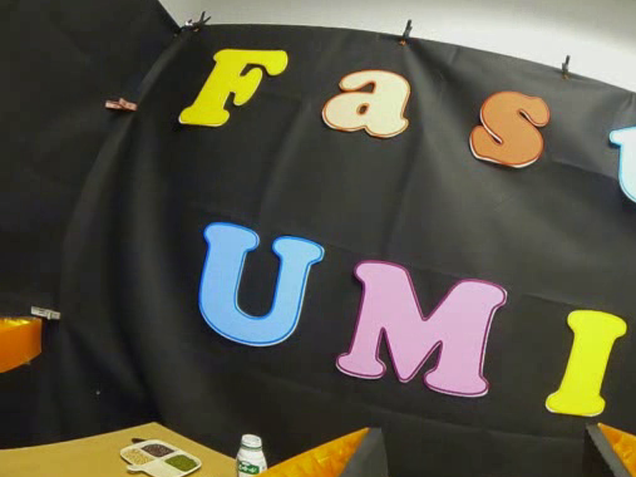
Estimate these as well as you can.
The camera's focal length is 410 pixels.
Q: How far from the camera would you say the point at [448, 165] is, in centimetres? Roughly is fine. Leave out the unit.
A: 102
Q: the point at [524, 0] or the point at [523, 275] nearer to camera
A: point at [523, 275]
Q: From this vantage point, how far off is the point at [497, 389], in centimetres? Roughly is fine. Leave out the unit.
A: 84
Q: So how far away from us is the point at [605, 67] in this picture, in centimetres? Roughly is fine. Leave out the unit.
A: 110
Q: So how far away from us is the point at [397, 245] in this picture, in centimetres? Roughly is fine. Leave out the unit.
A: 100
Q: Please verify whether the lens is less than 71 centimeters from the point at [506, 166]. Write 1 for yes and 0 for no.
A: 0
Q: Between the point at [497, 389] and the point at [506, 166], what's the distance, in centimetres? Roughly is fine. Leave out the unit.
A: 67
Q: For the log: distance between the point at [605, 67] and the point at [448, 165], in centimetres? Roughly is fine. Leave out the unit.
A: 85
